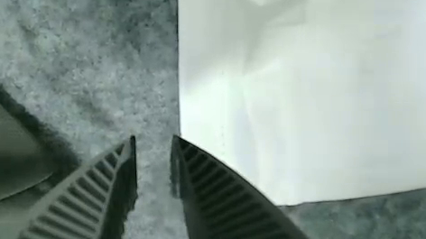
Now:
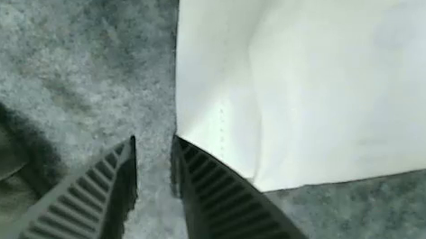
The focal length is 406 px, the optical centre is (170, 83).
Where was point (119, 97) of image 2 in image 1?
[140, 113]
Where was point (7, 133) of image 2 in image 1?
[39, 143]
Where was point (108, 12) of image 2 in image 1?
[132, 37]
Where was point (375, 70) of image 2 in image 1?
[374, 92]
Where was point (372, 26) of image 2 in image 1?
[369, 52]
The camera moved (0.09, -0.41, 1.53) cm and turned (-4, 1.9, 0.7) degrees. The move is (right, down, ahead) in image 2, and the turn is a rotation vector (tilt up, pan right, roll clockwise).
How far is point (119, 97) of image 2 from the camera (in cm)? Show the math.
Same point in image 1: (140, 113)
Lens distortion: small
Corrected for the turn = (140, 113) rotated by (4, -1.9, -0.7) degrees = (127, 85)
Disparity in y = 85 − 97 = -12 px
Pixels from centre = 85 − 83 = 2 px
Depth = (focal length × move down − pixels from centre × move ahead) ÷ disparity = (406 × (-0.41) − 2 × 1.53) ÷ (-12) = (-166.46 − 3.06) ÷ (-12) = -169.52 ÷ (-12) = 14.1 cm
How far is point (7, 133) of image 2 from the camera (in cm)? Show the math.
Same point in image 1: (39, 143)
Lens distortion: small
Corrected for the turn = (39, 143) rotated by (4, -1.9, -0.7) degrees = (26, 116)
Disparity in x = 26 − 7 = 19 px
Pixels from centre = 26 − 170 = -144 px
Depth = (focal length × move right − pixels from centre × move ahead) ÷ disparity = (406 × 0.09 − (-144) × 1.53) ÷ 19 = (36.54 − (-220.32)) ÷ 19 = 256.86 ÷ 19 = 13.5 cm
